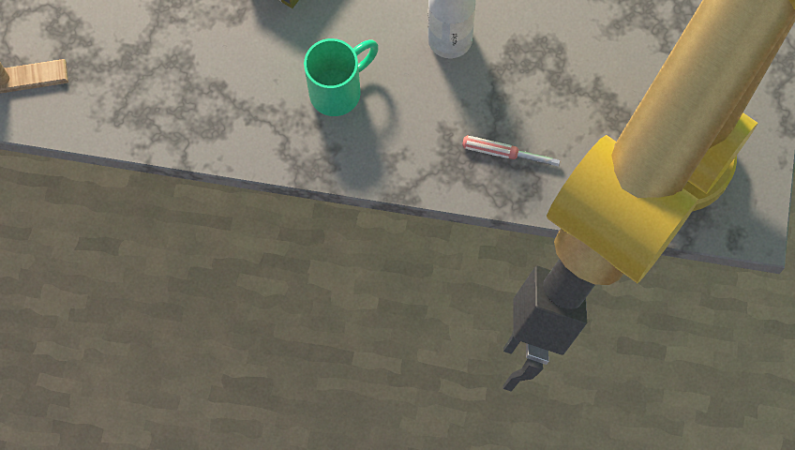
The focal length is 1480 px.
Q1. Quick one: depth of the mug at pixel (335, 70) (metres)? Digits only.
A1. 1.87

Q2. Calculate the distance from the spot at pixel (3, 196) to the mug at pixel (335, 70). (in metres) Digits only.
A2. 1.05

Q3. does the spot at pixel (137, 291) sit closer to the lens than the spot at pixel (470, 18) does
(yes/no)
A3. No.

Q4. what is distance of the screwdriver at pixel (504, 150) to the camera
(in metres) Digits only.
A4. 1.82

Q5. Can you tell how far the spot at pixel (634, 152) is from the camera (metres)? Digits only.
A5. 1.39

Q6. Has the spot at pixel (694, 0) got more than 3 meters of space between it and the camera? (yes/no)
A6. No.

Q7. From the viewpoint of this shot, is the spot at pixel (3, 196) under 2 meters away? (yes/no)
A7. No.

Q8. What's the depth of the spot at pixel (700, 186) in this frame (metres)? Digits only.
A8. 1.71

